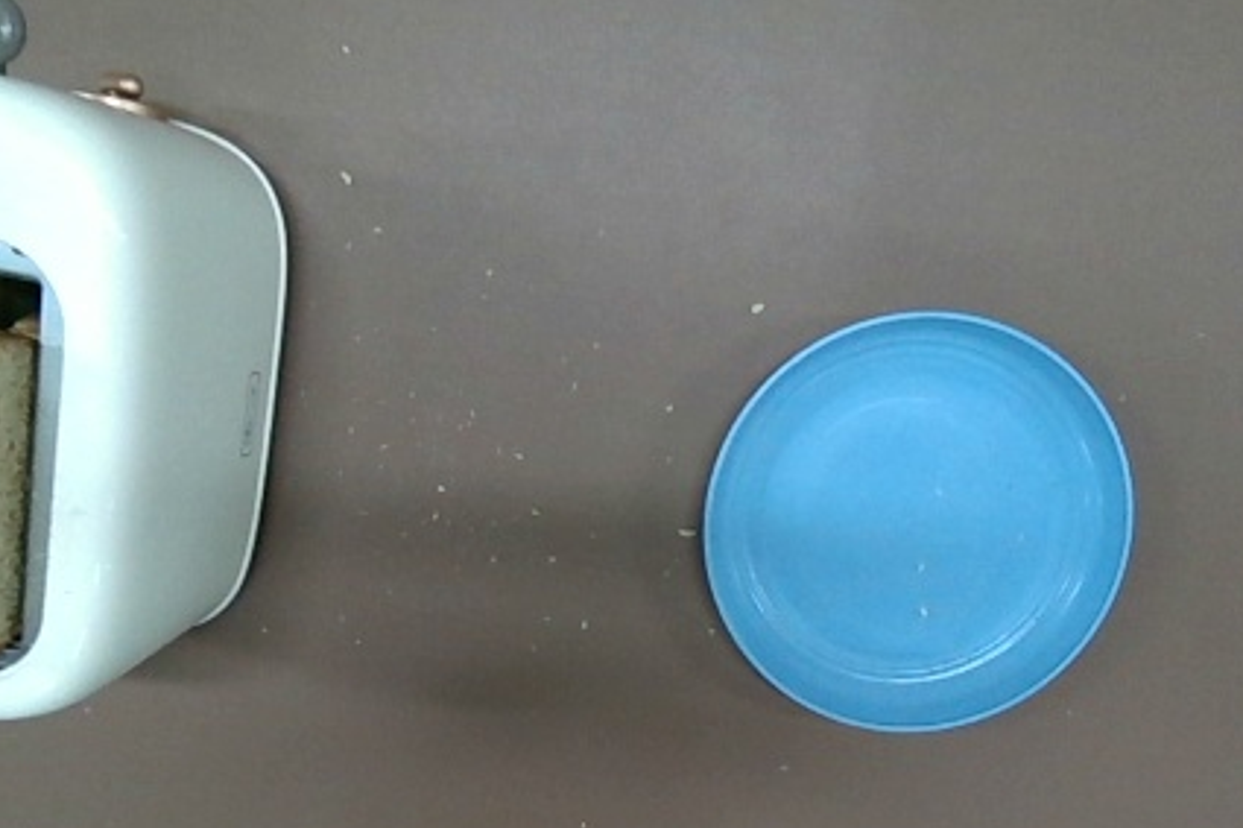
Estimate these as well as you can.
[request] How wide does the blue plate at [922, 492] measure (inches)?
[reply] 7.7
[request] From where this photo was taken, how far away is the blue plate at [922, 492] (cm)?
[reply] 53.8
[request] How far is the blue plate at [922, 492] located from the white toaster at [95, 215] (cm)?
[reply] 36.5
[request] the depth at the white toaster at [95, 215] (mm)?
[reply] 364
